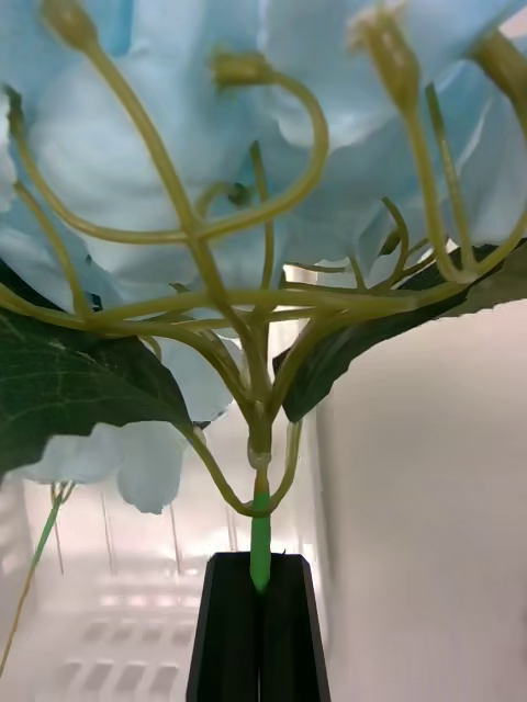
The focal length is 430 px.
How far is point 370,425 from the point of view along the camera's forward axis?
1.099 ft

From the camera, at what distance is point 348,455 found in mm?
339

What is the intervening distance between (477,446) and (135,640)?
0.973 feet

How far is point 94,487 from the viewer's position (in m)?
0.363

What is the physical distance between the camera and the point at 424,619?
33.9 cm

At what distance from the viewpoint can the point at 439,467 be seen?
329 mm

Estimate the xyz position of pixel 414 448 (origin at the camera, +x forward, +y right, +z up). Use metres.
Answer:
(0.331, 0.118, -0.075)

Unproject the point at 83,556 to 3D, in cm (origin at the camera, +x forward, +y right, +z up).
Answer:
(36.7, -15.2, -17.7)

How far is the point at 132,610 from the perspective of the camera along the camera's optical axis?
348 mm

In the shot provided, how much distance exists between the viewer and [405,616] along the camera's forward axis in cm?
34.1

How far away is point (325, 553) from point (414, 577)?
0.071 metres

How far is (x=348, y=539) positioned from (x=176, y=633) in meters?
0.150

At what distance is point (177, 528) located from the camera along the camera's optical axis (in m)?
0.355

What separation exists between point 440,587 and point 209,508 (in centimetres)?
19.3

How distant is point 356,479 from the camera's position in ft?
1.113

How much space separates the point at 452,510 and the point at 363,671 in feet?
0.508

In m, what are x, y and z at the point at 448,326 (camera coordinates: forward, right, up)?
(0.322, 0.140, 0.019)

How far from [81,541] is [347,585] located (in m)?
0.226
